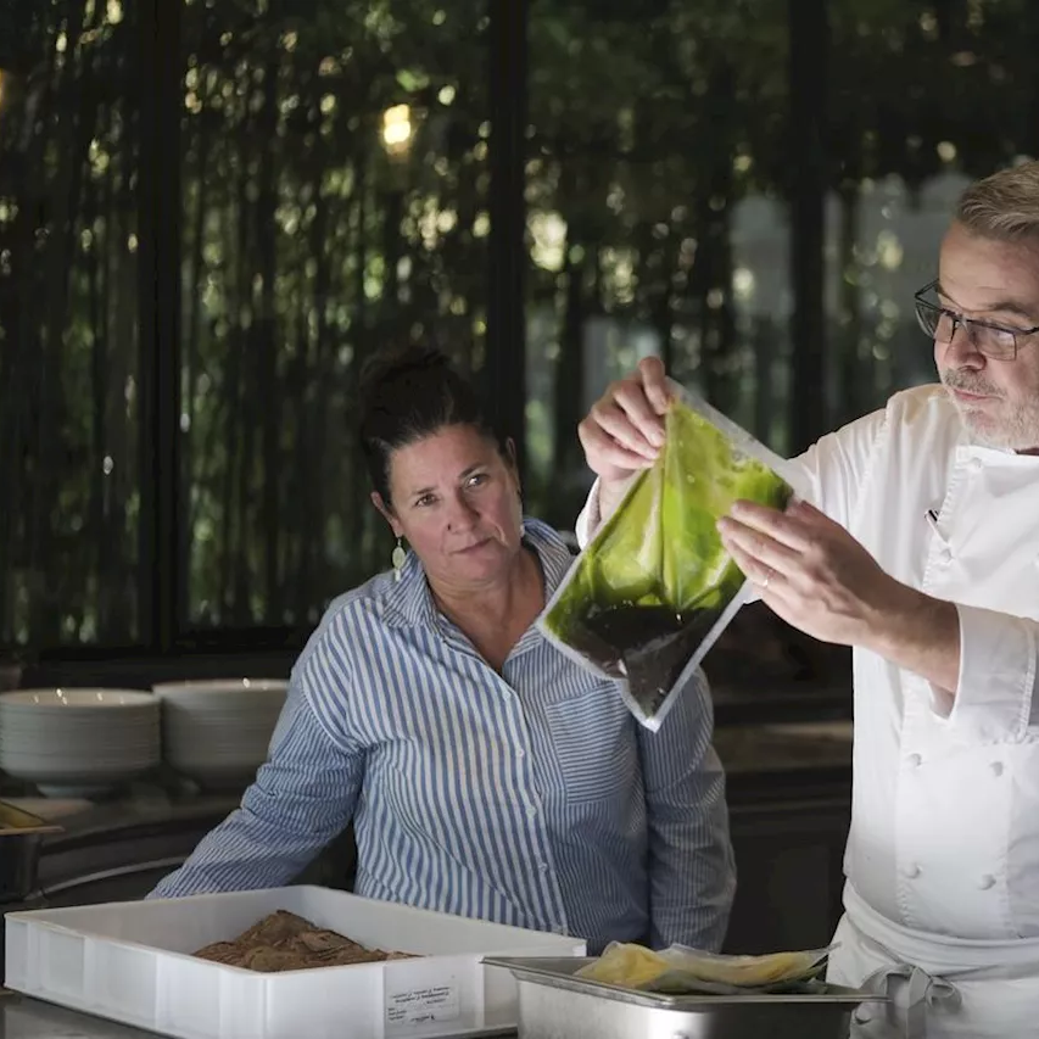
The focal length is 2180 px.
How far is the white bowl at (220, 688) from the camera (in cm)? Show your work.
Edges: (154, 694), (287, 688)
Actual size ~ 22.2 cm
Size in the image = sqrt((287 - 154)**2 + (694 - 688)**2) = 133 px
Distance from the camera = focal length * actual size / size in the image = 2180 * 22.2 / 133 = 363.9 cm
